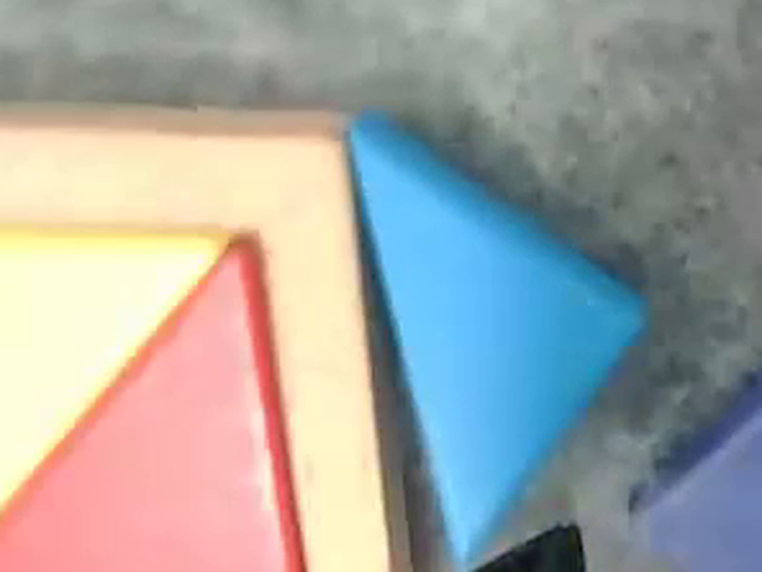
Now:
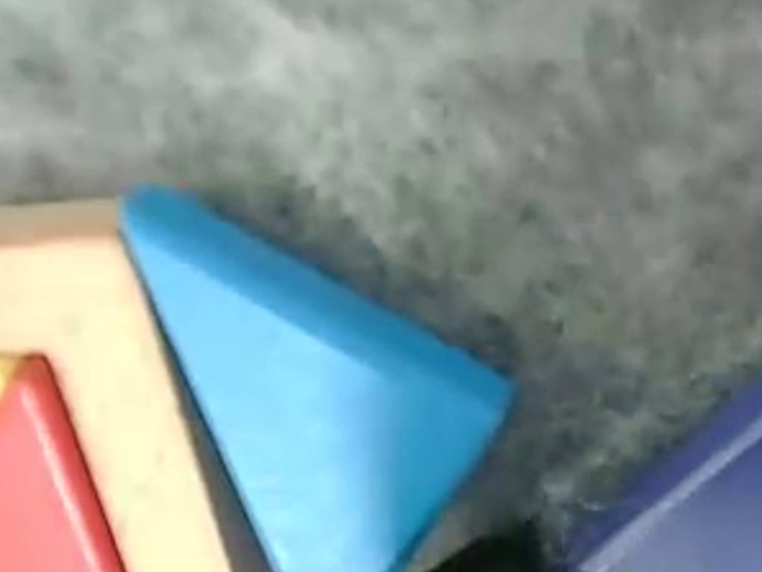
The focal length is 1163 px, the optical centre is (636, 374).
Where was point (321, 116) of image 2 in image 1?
[509, 58]
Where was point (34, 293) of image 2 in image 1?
[258, 180]
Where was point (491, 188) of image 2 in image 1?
[641, 134]
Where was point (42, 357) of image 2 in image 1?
[253, 238]
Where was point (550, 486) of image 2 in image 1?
[653, 406]
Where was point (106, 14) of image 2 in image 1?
out of view
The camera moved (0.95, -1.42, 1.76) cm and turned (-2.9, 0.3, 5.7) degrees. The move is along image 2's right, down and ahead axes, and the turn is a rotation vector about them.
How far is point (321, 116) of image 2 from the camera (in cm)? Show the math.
Match in image 1: (509, 58)
Lens distortion: small
Corrected for the turn = (509, 58) rotated by (2.9, -0.3, -5.7) degrees = (467, 9)
Shift in x = 467 − 321 = 146 px
Pixels from centre = 467 − 636 = -169 px
Depth = (focal length × move right − pixels from centre × move ahead) / shift = (1163 × 0.95 − (-169) × 1.76) / 146 = (1104.85 − (-297.44)) / 146 = 1402.29 / 146 = 9.6 cm
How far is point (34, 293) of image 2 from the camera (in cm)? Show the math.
Match in image 1: (258, 180)
Lens distortion: small
Corrected for the turn = (258, 180) rotated by (2.9, -0.3, -5.7) degrees = (227, 158)
Shift in x = 227 − 34 = 193 px
Pixels from centre = 227 − 636 = -409 px
Depth = (focal length × move right − pixels from centre × move ahead) / shift = (1163 × 0.95 − (-409) × 1.76) / 193 = (1104.85 − (-719.84)) / 193 = 1824.69 / 193 = 9.5 cm
